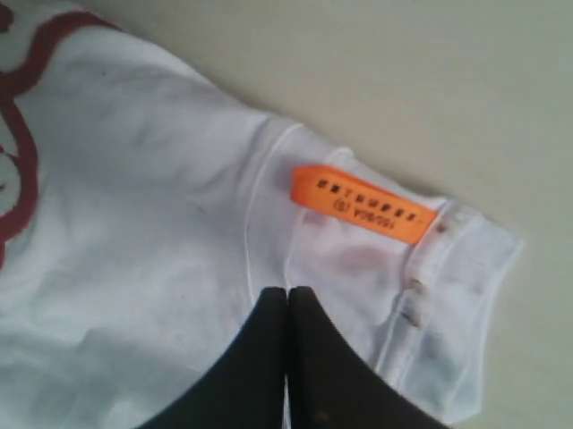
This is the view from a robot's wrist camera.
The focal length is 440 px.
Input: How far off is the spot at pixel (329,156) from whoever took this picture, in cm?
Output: 16.1cm.
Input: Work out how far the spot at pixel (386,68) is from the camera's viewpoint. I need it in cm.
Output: 16.6cm.
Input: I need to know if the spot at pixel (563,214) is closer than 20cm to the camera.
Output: Yep.
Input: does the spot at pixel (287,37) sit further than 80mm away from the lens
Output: Yep.
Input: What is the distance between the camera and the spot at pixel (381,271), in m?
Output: 0.154m.
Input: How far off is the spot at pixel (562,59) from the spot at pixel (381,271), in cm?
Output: 9.2cm.
